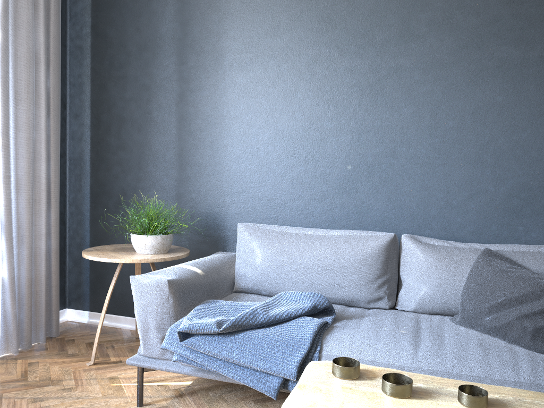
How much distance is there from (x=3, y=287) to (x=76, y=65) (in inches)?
60.9

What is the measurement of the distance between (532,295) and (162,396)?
1.68m

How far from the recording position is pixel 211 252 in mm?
2986

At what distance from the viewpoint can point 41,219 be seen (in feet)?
9.23

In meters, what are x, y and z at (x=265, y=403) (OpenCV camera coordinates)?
(-0.03, 0.89, 2.19)

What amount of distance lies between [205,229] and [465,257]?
1547mm

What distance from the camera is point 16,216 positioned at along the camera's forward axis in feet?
8.84

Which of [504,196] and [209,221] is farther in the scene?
[209,221]

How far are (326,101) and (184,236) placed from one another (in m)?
1.23

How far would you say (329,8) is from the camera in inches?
106

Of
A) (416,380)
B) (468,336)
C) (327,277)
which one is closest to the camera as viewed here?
(416,380)

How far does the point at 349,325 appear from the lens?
205 cm

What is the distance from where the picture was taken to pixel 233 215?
2928 mm

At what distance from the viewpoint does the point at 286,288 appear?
242 cm

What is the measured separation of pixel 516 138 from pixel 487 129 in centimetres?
15

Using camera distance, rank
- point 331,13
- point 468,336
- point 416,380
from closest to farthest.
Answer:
point 416,380, point 468,336, point 331,13

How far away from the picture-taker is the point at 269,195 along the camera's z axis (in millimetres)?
2848

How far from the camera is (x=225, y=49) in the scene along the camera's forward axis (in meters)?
2.88

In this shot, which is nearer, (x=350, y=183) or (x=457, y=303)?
(x=457, y=303)

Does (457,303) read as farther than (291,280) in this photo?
No

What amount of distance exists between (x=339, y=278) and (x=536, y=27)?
160cm

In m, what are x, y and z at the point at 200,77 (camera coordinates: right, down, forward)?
(-0.45, -0.84, 2.95)

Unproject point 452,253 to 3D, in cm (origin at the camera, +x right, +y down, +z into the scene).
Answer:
(85, 20, 223)
